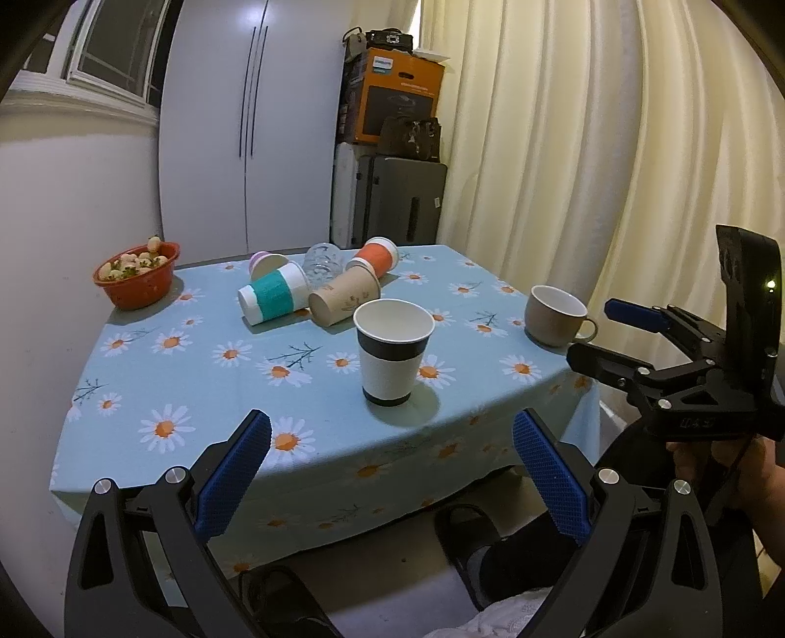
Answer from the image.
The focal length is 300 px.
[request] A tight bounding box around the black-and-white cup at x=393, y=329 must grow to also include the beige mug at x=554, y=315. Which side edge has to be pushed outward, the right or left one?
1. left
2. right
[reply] 2.
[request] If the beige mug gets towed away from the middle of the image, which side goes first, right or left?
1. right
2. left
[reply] 1.
